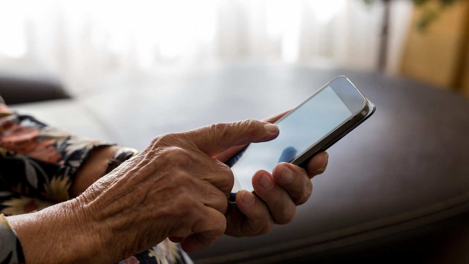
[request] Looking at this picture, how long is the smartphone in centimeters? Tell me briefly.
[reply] It measures roughly 13.0 cm.
